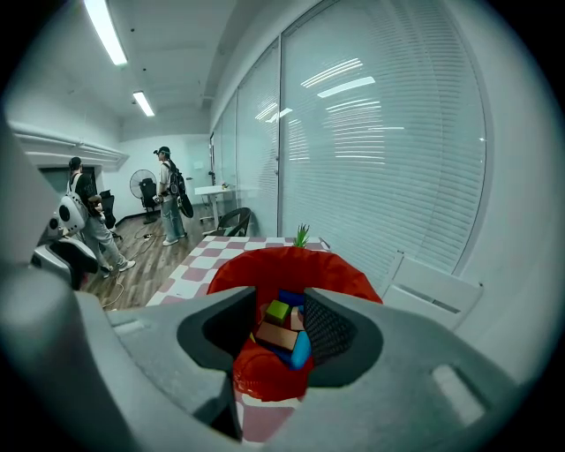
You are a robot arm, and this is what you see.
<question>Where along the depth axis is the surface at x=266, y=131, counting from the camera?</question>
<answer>103.4 cm</answer>
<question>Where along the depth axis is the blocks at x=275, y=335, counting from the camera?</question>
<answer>16.5 cm</answer>
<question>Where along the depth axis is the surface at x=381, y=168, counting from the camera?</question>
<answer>42.3 cm</answer>
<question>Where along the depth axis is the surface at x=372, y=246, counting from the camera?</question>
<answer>51.0 cm</answer>
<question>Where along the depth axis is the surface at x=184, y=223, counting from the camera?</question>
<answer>278.3 cm</answer>
